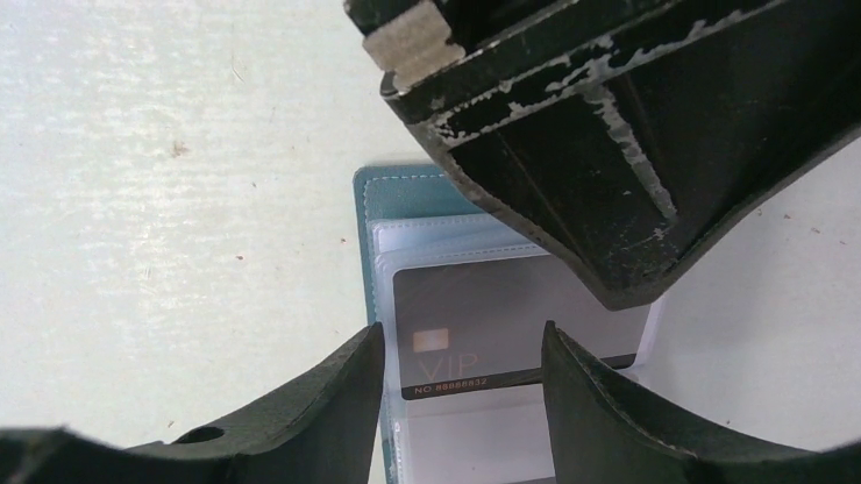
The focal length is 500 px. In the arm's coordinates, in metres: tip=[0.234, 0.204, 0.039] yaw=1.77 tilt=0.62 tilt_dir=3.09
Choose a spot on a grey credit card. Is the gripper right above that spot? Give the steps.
Grey credit card: pixel (475, 307)
Where the gripper would land: (455, 320)
Offset right in the picture ≈ 0.006 m
Offset up in the picture ≈ 0.004 m
Picture right, in the arm's axes = (cos(yaw), sin(yaw)) = (cos(1.77), sin(1.77)) = (-0.198, 0.980)
Picture up, in the arm's axes = (-sin(yaw), cos(yaw)) = (-0.980, -0.198)
Move = offset right × picture right + offset up × picture up = 0.006 × (-0.198, 0.980) + 0.004 × (-0.980, -0.198) = (-0.005, 0.005) m
New position = tip + move = (0.234, 0.204) + (-0.005, 0.005) = (0.229, 0.209) m
Length of the move = √((-0.005)² + 0.005²) = 0.007 m
Lined up (within 0.02 m)? 0.007 < 0.02, so yes
